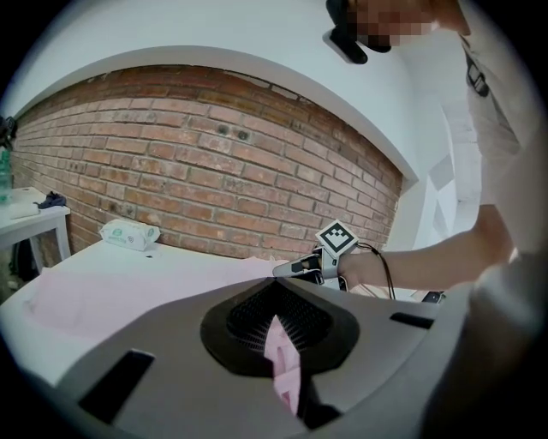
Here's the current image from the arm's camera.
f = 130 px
<question>Tell me the distance from the viewpoint to the point at (306, 189). In centimeters, please. Tell me briefly.</question>
<answer>49.6 cm or so.</answer>
<question>Checking: how far is the point at (266, 254) from my camera right now (centimeters)? Tell me briefly.</question>
<answer>Estimated at 49.8 cm.</answer>
<question>The point at (334, 202) further away than the point at (387, 185)? (Y/N)</question>
<answer>N.</answer>
<question>the depth at the point at (314, 244) (centimeters)? Answer in a sentence.</question>
<answer>The point at (314, 244) sits about 55.6 cm away.</answer>
<question>hey which is further back, the point at (360, 271) or the point at (394, 209)
Answer in a sentence.</question>
<answer>The point at (394, 209) is the more distant one.</answer>
<question>Find the real distance, not the image one, between the point at (266, 254) and the point at (334, 202). In centimeters, please. Tell me briefly.</question>
<answer>36.8 cm or so.</answer>
